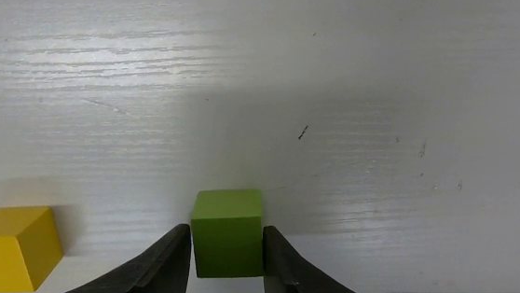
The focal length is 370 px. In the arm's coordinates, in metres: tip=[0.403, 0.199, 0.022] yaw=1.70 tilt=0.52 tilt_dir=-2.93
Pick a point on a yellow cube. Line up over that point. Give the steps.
Yellow cube: at (10, 249)
Spot straight below the gripper: (224, 233)
Offset right in the picture ≈ -0.076 m
Offset up in the picture ≈ 0.002 m
Picture right, in the arm's axes = (cos(yaw), sin(yaw)) = (cos(1.70), sin(1.70)) = (-0.129, 0.992)
Picture up, in the arm's axes = (-sin(yaw), cos(yaw)) = (-0.992, -0.129)
Move = offset right · picture right + offset up · picture up = -0.076 · (-0.129, 0.992) + 0.002 · (-0.992, -0.129) = (0.008, -0.076) m
Target = tip + move = (0.403, 0.199) + (0.008, -0.076) = (0.411, 0.123) m
Length of the move = √(0.008² + (-0.076)²) = 0.076 m
Already lined up (within 0.02 m)? 0.076 ≥ 0.02, so no
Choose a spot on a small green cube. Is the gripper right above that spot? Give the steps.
Small green cube: at (225, 216)
Spot straight below the gripper: (224, 233)
Offset right in the picture ≈ 0.003 m
Offset up in the picture ≈ 0.016 m
Picture right, in the arm's axes = (cos(yaw), sin(yaw)) = (cos(1.70), sin(1.70)) = (-0.129, 0.992)
Picture up, in the arm's axes = (-sin(yaw), cos(yaw)) = (-0.992, -0.129)
Move = offset right · picture right + offset up · picture up = 0.003 · (-0.129, 0.992) + 0.016 · (-0.992, -0.129) = (-0.016, 0.001) m
Target = tip + move = (0.403, 0.199) + (-0.016, 0.001) = (0.387, 0.200) m
Length of the move = √((-0.016)² + 0.001²) = 0.016 m
Lined up (within 0.02 m)? 0.016 < 0.02, so yes
